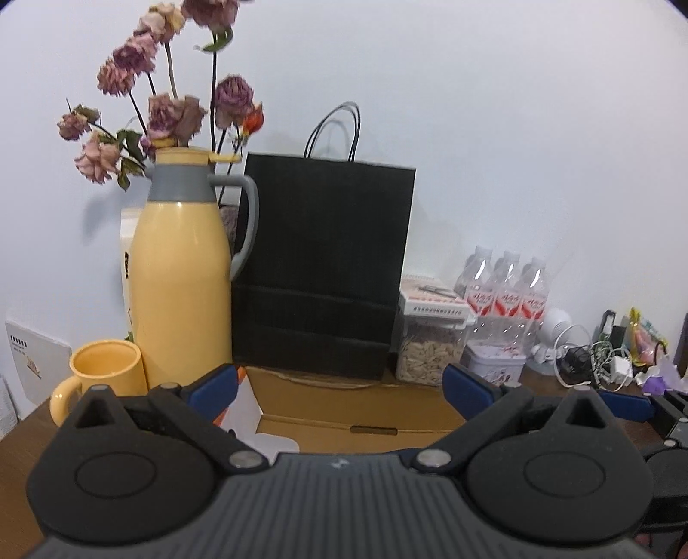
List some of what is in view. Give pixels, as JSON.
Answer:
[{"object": "yellow mug", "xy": [103, 374]}]

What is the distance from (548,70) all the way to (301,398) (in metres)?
0.761

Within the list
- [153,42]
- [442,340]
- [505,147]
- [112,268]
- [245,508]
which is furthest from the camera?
[112,268]

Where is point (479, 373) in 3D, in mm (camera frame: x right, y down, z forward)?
(222, 141, 473)

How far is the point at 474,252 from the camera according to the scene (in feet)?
1.796

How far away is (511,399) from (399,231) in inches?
14.75

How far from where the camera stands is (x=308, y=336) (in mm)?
485

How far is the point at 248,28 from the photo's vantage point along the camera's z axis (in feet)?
1.489

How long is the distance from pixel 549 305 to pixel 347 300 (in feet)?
1.483

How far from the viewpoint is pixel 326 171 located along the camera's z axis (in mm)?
437

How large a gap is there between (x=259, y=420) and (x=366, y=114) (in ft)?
1.661

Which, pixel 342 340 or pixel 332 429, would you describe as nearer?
pixel 332 429

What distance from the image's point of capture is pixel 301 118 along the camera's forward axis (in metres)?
0.508

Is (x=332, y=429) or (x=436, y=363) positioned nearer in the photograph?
(x=332, y=429)

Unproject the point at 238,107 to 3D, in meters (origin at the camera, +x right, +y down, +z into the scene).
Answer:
(-0.128, -0.221, 0.339)

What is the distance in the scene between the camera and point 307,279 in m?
0.470

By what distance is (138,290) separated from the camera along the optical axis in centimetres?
31.9

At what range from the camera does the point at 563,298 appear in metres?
0.582
